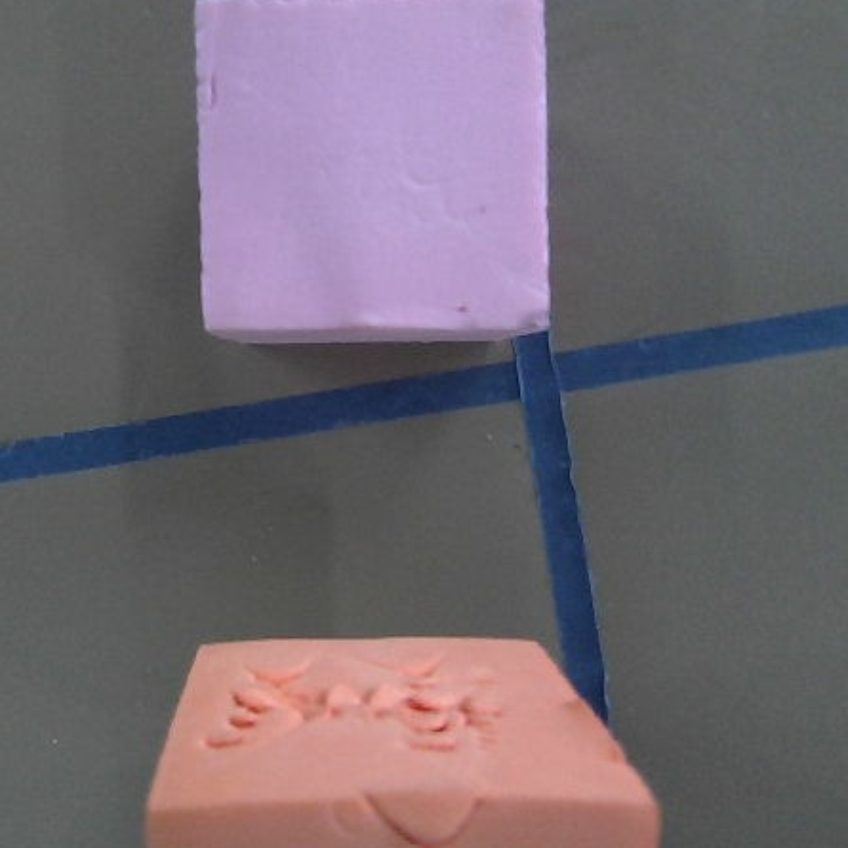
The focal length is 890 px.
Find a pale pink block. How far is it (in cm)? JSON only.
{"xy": [376, 121], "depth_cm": 15.8}
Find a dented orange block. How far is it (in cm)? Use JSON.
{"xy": [401, 746], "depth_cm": 11.9}
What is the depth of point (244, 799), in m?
0.107
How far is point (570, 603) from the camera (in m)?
0.218
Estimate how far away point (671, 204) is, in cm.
21.4
